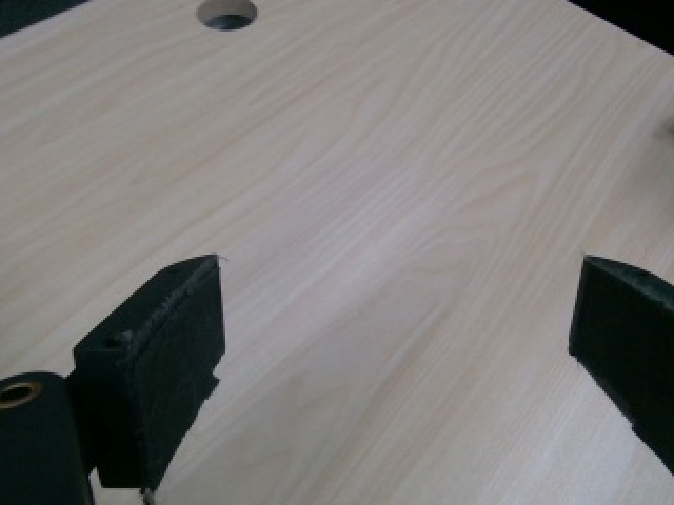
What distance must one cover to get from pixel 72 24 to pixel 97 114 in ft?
0.337

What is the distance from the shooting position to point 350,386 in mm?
240

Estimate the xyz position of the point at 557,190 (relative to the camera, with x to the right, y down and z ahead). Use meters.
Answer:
(0.154, -0.043, 0.312)

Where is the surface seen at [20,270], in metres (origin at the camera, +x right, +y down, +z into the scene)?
(-0.177, 0.010, 0.263)

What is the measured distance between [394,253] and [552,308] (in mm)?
100

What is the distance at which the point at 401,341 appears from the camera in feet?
0.830

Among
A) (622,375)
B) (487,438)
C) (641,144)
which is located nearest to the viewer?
(622,375)

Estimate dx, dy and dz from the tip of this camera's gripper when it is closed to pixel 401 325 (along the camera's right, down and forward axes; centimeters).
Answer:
(2.2, 3.4, 14.5)

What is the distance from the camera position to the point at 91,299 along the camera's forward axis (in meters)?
0.256

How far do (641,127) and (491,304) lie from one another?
21.3 centimetres

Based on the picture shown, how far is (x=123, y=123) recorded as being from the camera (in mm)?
318

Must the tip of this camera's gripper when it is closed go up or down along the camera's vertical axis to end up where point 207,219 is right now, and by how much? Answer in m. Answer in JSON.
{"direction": "up", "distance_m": 0.028}

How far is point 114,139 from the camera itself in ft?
1.020

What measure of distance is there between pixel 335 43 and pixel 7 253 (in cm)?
27.4

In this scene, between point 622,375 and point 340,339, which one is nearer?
point 622,375

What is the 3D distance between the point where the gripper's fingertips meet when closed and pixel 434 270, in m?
0.169

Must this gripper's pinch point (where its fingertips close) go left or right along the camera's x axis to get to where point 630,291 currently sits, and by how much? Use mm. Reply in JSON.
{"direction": "right", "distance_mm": 37}

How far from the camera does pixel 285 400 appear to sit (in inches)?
9.26

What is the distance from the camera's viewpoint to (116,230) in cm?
27.8

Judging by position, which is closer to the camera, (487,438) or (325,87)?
(487,438)

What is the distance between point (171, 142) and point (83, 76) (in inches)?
3.64

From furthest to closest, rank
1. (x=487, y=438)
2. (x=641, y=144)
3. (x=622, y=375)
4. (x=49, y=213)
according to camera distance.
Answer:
(x=641, y=144) > (x=49, y=213) > (x=487, y=438) > (x=622, y=375)

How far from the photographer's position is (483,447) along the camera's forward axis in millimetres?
229

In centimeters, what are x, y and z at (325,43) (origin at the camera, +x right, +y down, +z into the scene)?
(-0.9, -17.0, 37.1)

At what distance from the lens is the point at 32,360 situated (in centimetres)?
23.8

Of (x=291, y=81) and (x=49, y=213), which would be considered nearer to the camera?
(x=49, y=213)
